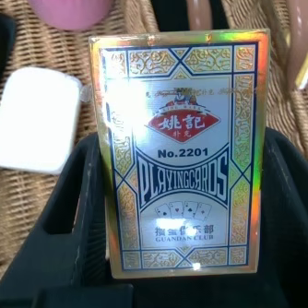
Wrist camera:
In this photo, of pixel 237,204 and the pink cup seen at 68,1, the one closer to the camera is pixel 237,204.
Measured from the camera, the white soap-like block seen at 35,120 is 23.0 cm away.
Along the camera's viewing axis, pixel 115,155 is 10.5 cm out.
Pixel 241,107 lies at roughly 9.9 cm from the camera.
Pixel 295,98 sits 23.4 cm from the camera.
